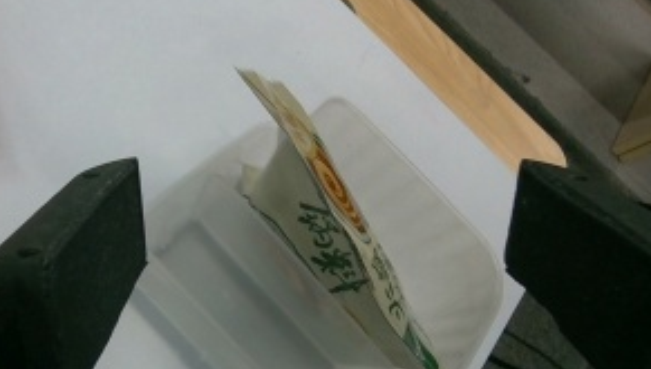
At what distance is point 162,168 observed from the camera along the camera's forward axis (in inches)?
11.15

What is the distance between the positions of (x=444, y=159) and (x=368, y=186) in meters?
0.134

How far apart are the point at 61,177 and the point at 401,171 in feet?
0.605

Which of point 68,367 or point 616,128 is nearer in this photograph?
point 68,367

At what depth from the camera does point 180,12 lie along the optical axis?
328mm

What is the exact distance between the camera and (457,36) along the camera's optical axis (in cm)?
138.6

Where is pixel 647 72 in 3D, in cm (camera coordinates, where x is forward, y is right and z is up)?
(169.0, 107.1, 37.7)

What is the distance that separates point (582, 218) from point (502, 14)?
1601mm

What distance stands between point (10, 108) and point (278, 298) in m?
0.188

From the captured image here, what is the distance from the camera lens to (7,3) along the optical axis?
280 mm

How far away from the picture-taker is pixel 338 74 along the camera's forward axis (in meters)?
0.365

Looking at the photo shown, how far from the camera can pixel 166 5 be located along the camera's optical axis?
0.326 m

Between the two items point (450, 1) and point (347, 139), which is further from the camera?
point (450, 1)

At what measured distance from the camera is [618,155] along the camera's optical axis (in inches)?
56.60

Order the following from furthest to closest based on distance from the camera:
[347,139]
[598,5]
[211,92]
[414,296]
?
[598,5] → [211,92] → [414,296] → [347,139]

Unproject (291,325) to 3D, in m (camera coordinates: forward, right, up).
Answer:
(0.281, -0.020, -0.080)

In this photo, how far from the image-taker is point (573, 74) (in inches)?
60.20

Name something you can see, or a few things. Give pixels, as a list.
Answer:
- cream green-lettered sachet [336,231]
- clear plastic tub [437,256]
